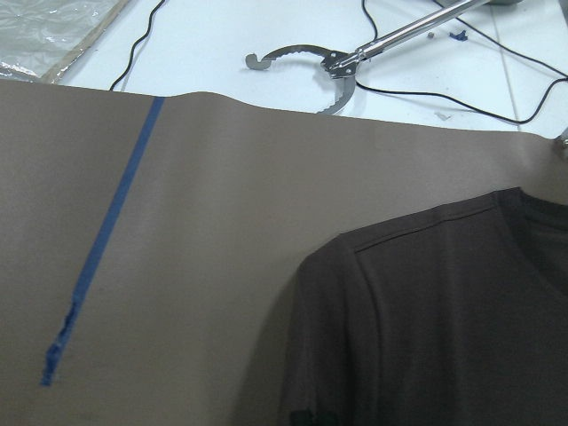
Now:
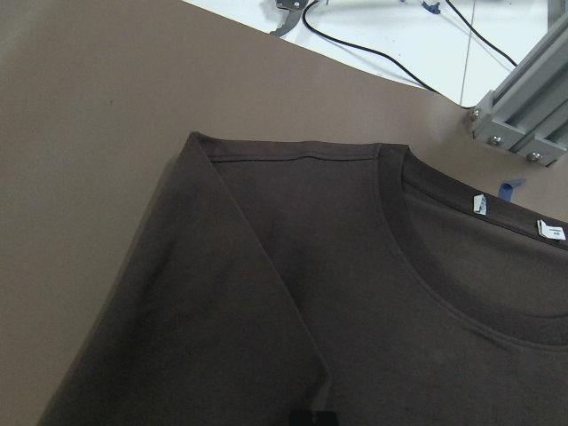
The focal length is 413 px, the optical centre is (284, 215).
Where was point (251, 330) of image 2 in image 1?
[464, 386]
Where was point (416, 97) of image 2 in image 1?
[503, 139]
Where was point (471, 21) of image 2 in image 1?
[498, 39]
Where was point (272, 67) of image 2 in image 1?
[380, 148]
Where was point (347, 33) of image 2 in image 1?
[395, 82]
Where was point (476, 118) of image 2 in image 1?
[566, 146]
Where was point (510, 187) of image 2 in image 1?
out of view
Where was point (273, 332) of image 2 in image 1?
[482, 383]
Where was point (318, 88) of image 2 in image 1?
[423, 156]
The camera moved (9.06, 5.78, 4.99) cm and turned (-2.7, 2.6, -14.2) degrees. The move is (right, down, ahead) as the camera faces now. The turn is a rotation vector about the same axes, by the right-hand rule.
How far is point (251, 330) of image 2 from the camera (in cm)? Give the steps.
In image 1: (464, 386)
Lens distortion: small
Corrected for the turn = (464, 386) rotated by (2.7, -2.6, 14.2) degrees = (396, 396)
Disparity in x = 396 - 251 = 145 px
Pixels from centre = 396 - 284 = 112 px
Depth = (focal length · move right - pixels from centre · move ahead) / disparity = (413 · 9.06 - 112 · 4.99) / 145 = (3741.78 - 558.88) / 145 = 3182.9 / 145 = 22.0 cm
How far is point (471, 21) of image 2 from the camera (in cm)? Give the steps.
In image 1: (498, 39)
Lens distortion: small
Corrected for the turn = (498, 39) rotated by (2.7, -2.6, 14.2) degrees = (517, 76)
Disparity in y = 76 - 21 = 55 px
Pixels from centre = 76 - 215 = -139 px
Depth = (focal length · move down - pixels from centre · move ahead) / disparity = (413 · 5.78 - (-139) · 4.99) / 55 = (2387.14 - (-693.61)) / 55 = 3080.75 / 55 = 56.0 cm
